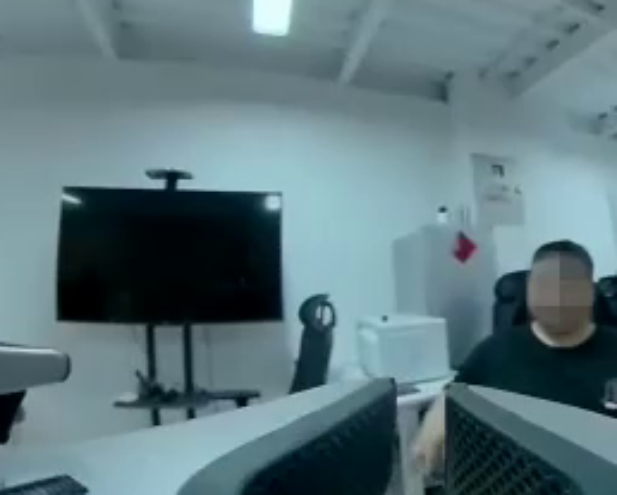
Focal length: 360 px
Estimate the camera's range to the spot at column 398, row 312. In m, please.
In this image, the depth of the spot at column 398, row 312 is roughly 3.206 m.
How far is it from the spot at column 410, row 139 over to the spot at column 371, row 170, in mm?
The distance from the spot at column 410, row 139 to the spot at column 371, row 170 is 606 mm.
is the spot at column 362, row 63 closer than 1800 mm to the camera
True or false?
false
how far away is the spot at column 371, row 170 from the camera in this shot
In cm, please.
Looking through the camera, the spot at column 371, row 170 is about 342.8 cm away.
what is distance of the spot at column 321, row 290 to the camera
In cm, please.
Measured from the camera, the spot at column 321, row 290 is 315.5 cm away.
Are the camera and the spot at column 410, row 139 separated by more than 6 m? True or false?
false
